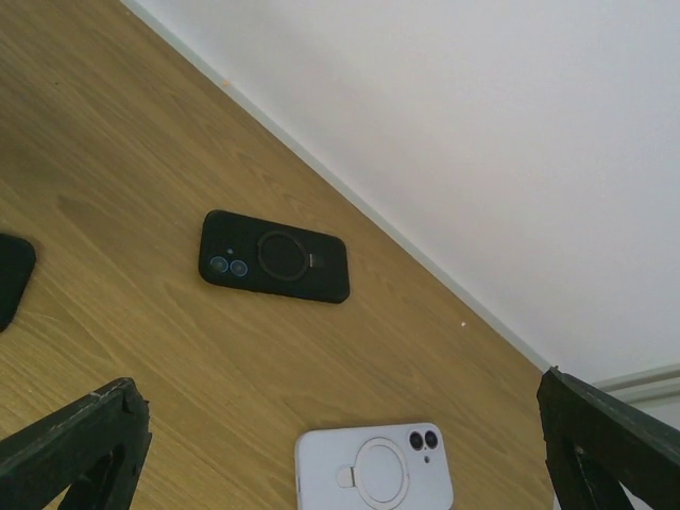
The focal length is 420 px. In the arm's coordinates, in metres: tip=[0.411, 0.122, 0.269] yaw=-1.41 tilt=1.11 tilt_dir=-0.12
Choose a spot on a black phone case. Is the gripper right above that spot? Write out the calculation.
Black phone case: at (17, 254)
Spot straight below the gripper: (160, 481)
Gap right in the image ≈ -0.130 m
Gap up in the image ≈ 0.139 m
Image right, in the arm's axes = (cos(yaw), sin(yaw)) = (cos(-1.41), sin(-1.41)) = (0.160, -0.987)
Image up, in the arm's axes = (-sin(yaw), cos(yaw)) = (0.987, 0.160)
Move = gap right * image right + gap up * image up = -0.130 * (0.160, -0.987) + 0.139 * (0.987, 0.160) = (0.116, 0.151) m
Target = tip + move = (0.411, 0.122) + (0.116, 0.151) = (0.527, 0.273) m
Length of the move = sqrt(0.116^2 + 0.151^2) = 0.190 m
Lined up (within 0.02 m)? 0.190 >= 0.02, so no
